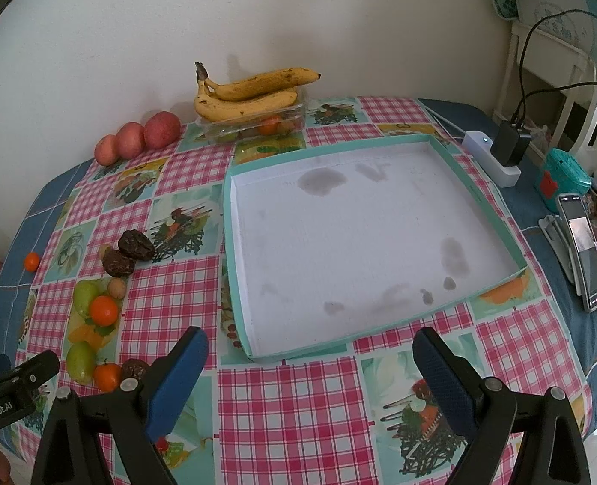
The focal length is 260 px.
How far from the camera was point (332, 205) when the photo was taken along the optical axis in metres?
0.303

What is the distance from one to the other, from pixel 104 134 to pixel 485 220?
2.620 feet

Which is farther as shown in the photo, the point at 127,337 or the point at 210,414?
the point at 127,337

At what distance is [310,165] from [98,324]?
32.9 centimetres

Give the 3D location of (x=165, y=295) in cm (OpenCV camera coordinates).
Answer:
(-14.6, 5.7, 26.0)

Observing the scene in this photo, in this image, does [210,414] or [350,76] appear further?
[350,76]

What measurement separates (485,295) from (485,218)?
0.101 m

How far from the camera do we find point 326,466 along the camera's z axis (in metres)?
0.147

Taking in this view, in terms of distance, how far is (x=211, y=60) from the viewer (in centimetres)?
42.1

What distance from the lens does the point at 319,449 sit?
15.7 centimetres

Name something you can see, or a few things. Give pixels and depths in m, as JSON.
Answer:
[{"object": "shallow tray", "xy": [424, 208], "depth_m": 0.286}]

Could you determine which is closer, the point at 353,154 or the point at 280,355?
the point at 280,355

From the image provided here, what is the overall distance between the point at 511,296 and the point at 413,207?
157 millimetres

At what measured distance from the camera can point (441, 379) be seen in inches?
2.91

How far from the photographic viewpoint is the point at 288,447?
160 mm

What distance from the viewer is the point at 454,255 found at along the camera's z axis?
0.247 meters

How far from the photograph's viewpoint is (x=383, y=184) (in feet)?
1.030

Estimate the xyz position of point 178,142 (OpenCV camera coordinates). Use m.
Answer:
(-0.244, -0.205, 0.468)
